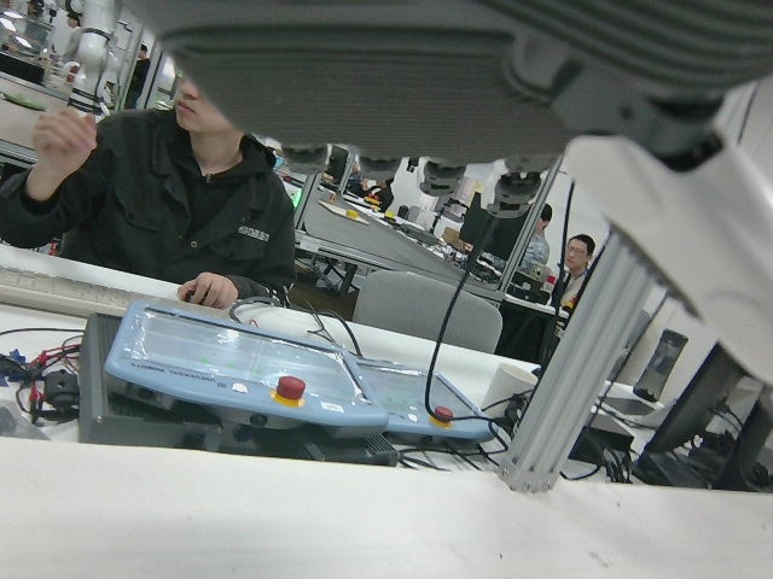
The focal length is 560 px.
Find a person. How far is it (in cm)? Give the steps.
Pixel: (158, 204)
Opposite edges: (33, 140), (292, 222)
Apparent size = √((292 − 33)² + (222 − 140)²) = 272 px
True size ≈ 57.7 cm
Distance = focal length × true size ÷ apparent size = 560 × 57.7 ÷ 272 = 118.8 cm
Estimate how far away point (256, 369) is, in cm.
61.9
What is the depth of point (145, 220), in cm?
114.9
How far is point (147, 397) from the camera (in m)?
0.521
